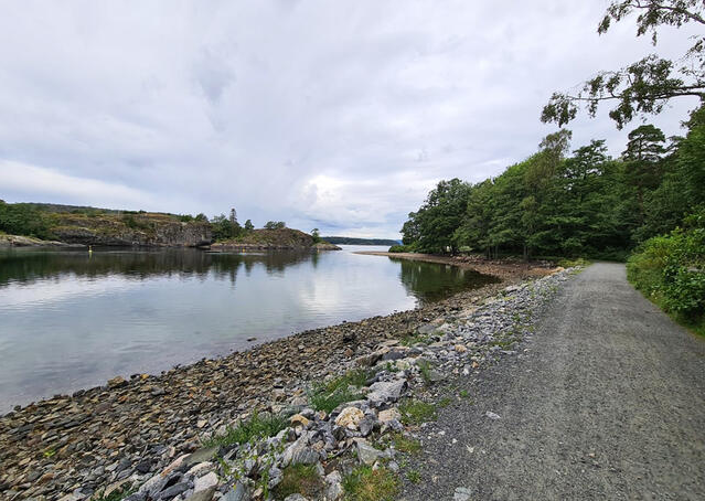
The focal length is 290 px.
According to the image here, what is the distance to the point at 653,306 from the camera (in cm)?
1052

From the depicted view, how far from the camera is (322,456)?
3.29 m

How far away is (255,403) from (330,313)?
1067 cm

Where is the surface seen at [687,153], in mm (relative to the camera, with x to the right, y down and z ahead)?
(20634, -5920, 17602)

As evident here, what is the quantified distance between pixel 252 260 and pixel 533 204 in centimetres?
5117

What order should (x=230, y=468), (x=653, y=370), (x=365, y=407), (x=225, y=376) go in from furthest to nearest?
(x=225, y=376) > (x=653, y=370) > (x=365, y=407) > (x=230, y=468)

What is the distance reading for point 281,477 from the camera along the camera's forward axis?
9.53 ft

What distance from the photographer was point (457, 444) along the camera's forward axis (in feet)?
11.3

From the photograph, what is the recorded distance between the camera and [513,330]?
7938 millimetres

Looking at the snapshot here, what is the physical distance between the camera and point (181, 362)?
33.8ft

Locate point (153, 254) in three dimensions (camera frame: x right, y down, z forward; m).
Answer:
(-48.77, 1.02, 70.18)

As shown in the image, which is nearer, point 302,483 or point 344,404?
point 302,483

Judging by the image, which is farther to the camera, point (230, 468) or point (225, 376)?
point (225, 376)

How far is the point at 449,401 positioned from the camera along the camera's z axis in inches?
174

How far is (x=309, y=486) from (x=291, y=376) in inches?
229

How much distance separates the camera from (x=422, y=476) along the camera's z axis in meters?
2.95

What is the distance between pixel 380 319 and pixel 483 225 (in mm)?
41563

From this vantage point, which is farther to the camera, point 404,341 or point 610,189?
point 610,189

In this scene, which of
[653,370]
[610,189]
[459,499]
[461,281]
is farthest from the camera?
[610,189]

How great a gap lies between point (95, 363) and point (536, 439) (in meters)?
13.3

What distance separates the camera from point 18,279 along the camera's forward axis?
84.3ft

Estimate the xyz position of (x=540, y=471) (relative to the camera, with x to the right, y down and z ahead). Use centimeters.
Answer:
(195, 230, 297)

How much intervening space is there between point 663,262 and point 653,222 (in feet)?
70.8
